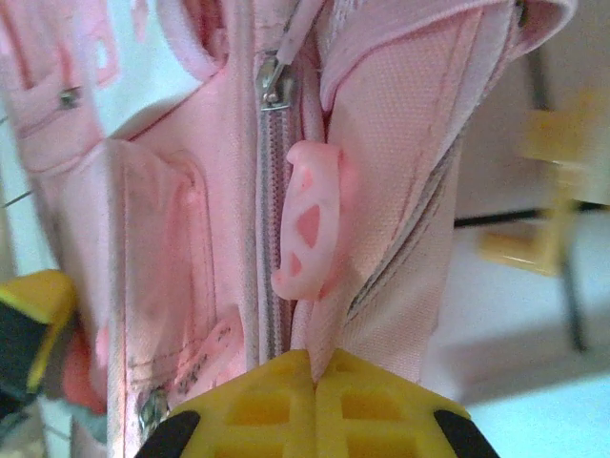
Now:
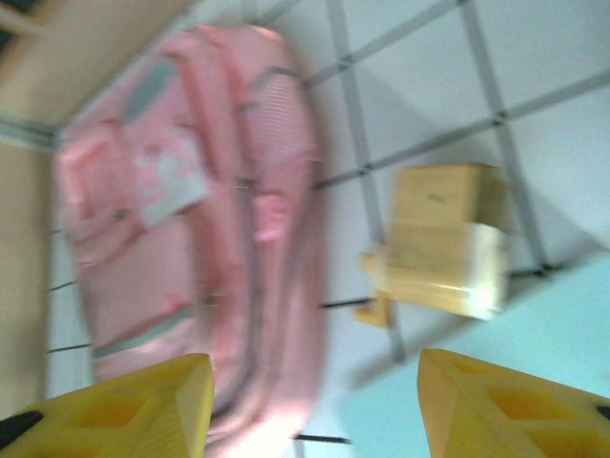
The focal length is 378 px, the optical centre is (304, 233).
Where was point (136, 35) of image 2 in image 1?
out of view
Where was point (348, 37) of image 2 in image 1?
out of view
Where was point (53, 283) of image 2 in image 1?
[8, 195]
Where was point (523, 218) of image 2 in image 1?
out of view
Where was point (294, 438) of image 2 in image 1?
hidden
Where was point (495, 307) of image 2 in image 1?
out of view
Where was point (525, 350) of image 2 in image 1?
out of view
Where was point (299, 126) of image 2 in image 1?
out of view
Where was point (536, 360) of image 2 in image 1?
out of view
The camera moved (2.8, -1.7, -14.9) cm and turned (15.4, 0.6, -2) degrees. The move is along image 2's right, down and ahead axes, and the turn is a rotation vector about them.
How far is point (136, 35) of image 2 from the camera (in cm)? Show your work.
In image 1: out of view, so can't triangulate
Estimated depth ≈ 55.4 cm
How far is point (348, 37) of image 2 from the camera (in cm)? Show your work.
In image 1: out of view, so can't triangulate
Estimated depth ≈ 32.5 cm
